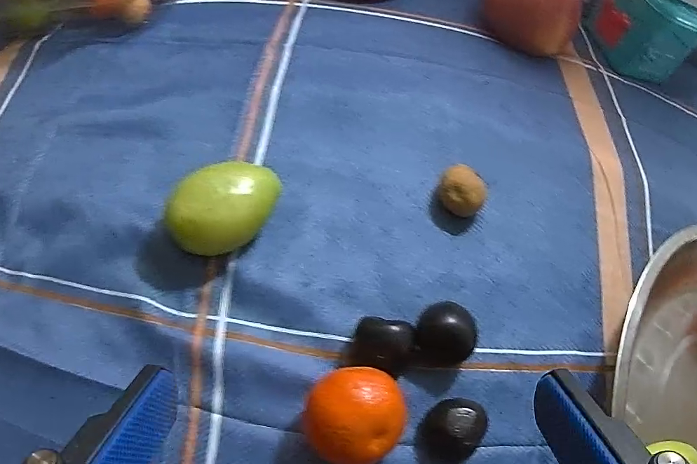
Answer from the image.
The true length of the green mango at (218, 209), not its pixel size, is 5.3 centimetres.
Measured across, the green mango at (218, 209) comes to 3.8 centimetres.
The distance between the lens and the green mango at (218, 209) is 17.1 centimetres.
In this image, the depth of the orange at (354, 418) is roughly 14.1 centimetres.
